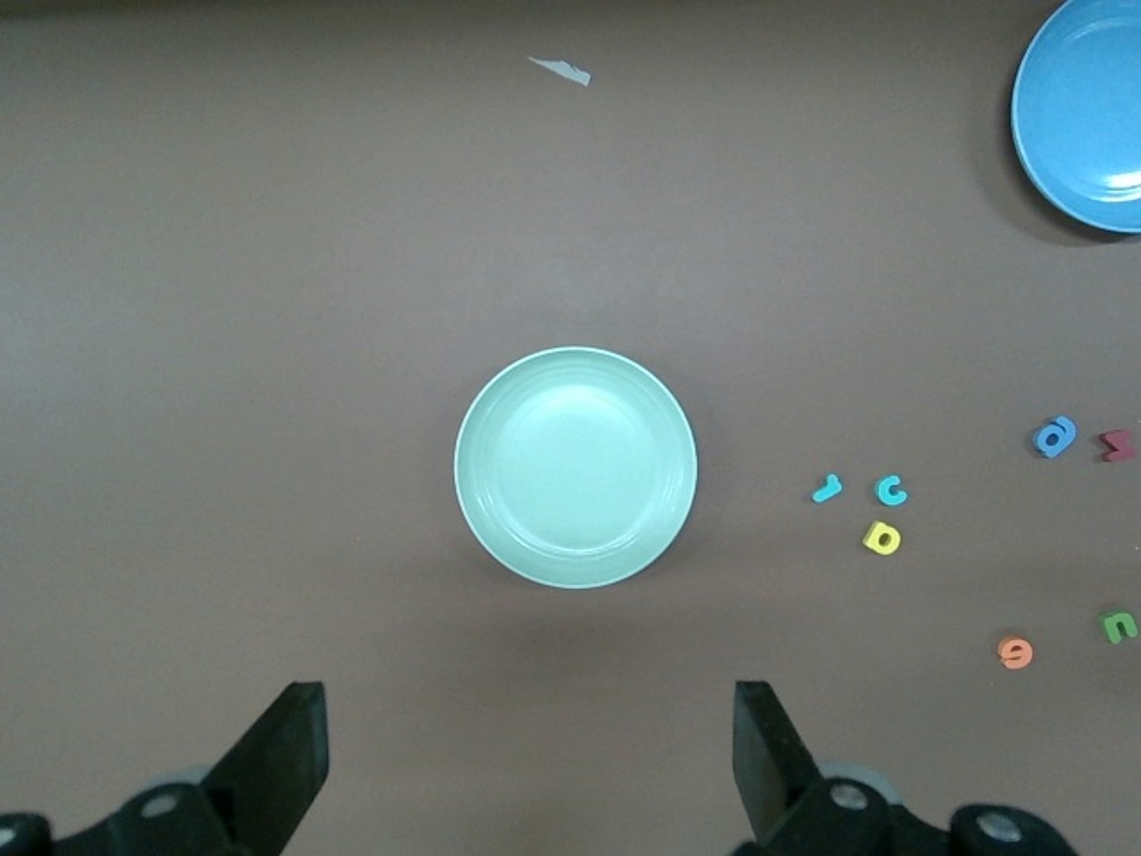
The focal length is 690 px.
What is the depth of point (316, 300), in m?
0.58
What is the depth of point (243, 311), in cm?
58.7
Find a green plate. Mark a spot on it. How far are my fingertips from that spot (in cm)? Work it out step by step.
Where the fingertips would meet: at (532, 697), depth ~ 16.4 cm
Green plate: at (576, 468), depth ~ 58.1 cm
Forward = object depth - fingertip depth = 58.1 - 16.4 = 41.7 cm
Right of the fingertips ~ 1.1 cm
Down from the fingertips ~ -3.5 cm
Total distance = sqrt(forward**2 + right**2 + down**2) = sqrt(41.7**2 + 1.1**2 + (-3.5)**2) = 41.9 cm
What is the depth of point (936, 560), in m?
0.58
